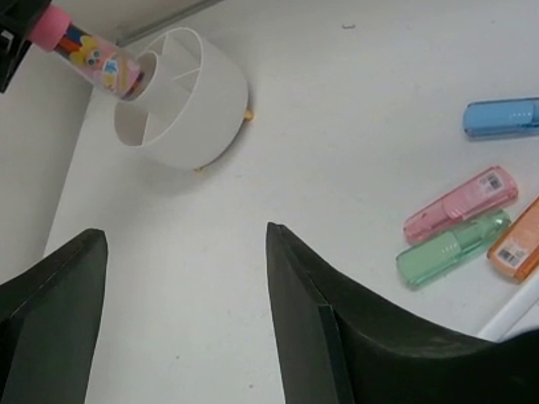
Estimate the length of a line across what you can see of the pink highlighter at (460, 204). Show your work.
Physical size ≈ 8.6 cm
Opposite edges: (403, 233), (511, 179)
Size in the image = √((511 − 403)² + (233 − 179)²) = 121 px
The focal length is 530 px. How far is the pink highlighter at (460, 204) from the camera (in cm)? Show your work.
Depth = focal length × physical size ÷ size in the image = 530 × 8.6 ÷ 121 = 37.7 cm
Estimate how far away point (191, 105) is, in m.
0.53
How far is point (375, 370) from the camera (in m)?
0.05
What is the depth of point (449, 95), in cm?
43.2
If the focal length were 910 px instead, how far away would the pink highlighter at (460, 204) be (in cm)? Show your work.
Depth = focal length × physical size ÷ size in the image = 910 × 8.6 ÷ 121 = 64.7 cm
